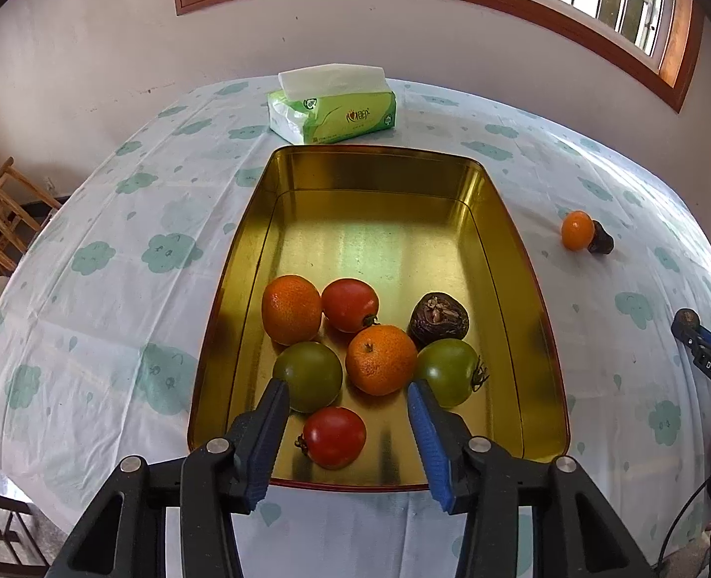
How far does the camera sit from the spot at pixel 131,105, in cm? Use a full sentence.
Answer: Looking through the camera, the spot at pixel 131,105 is about 74.9 cm away.
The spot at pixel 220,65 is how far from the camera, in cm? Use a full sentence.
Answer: The camera sees the spot at pixel 220,65 at a depth of 66.5 cm.
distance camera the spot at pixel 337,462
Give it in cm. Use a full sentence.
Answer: The range from the camera to the spot at pixel 337,462 is 12.9 cm.
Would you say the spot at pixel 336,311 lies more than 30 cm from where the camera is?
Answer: no
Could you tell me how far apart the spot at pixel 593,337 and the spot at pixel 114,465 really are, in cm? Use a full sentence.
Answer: Measured in 3D, the distance from the spot at pixel 593,337 to the spot at pixel 114,465 is 36.2 cm.
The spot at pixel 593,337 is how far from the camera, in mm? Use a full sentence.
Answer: The distance from the camera to the spot at pixel 593,337 is 194 mm.
